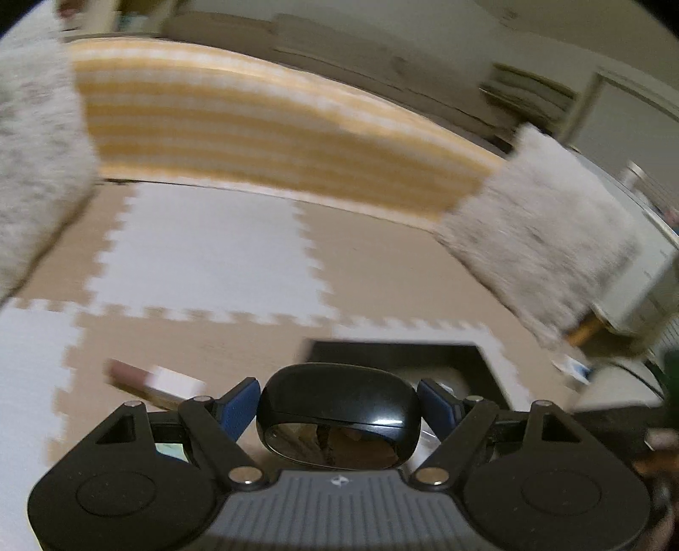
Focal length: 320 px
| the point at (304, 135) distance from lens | 17.7 inches |
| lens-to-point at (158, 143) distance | 15.8 inches |
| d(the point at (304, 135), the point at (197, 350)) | 14.5 inches |
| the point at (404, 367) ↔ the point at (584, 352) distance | 25.3 inches |
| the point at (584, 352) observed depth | 24.7 inches |
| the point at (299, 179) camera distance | 21.0 inches |
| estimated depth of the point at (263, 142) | 17.6 inches |
